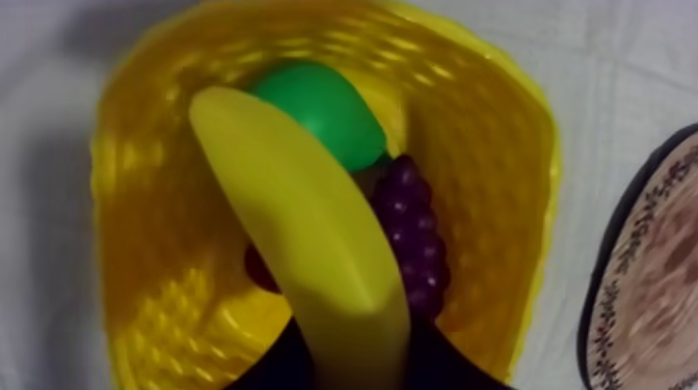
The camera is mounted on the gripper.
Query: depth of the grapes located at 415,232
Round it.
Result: Around 8 inches.
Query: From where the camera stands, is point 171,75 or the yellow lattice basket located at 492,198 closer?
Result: Point 171,75.
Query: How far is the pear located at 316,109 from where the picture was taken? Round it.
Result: Approximately 8 inches.
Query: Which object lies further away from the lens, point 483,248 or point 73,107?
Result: My answer is point 73,107.
